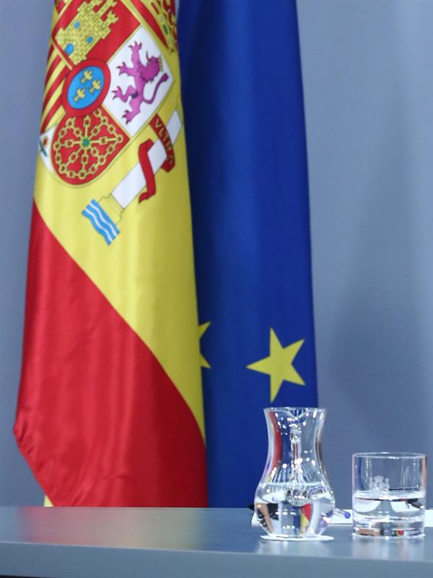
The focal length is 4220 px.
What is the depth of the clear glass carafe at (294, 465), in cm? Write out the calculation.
Endpoints: (295, 407), (294, 540)
True span ≈ 14.9 cm
Span in the image = √((295 - 294)² + (540 - 407)²) = 133 px
Distance = focal length · true span / span in the image = 4220 · 14.9 / 133 = 472.8 cm
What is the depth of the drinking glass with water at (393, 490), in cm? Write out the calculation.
Endpoints: (388, 452), (388, 537)
True span ≈ 9.6 cm
Span in the image = 537 - 452 = 85 px
Distance = focal length · true span / span in the image = 4220 · 9.6 / 85 = 476.6 cm
